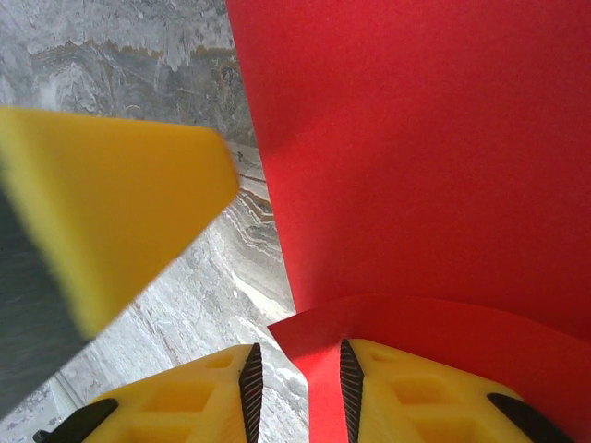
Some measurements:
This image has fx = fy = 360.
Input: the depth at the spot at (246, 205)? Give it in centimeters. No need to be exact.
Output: 11
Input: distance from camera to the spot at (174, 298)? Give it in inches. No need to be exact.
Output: 7
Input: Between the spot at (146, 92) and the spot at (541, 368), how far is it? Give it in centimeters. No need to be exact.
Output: 14
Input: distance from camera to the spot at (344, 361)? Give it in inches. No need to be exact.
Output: 3
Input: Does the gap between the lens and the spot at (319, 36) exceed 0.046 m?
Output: yes
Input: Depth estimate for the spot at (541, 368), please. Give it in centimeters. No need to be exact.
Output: 6
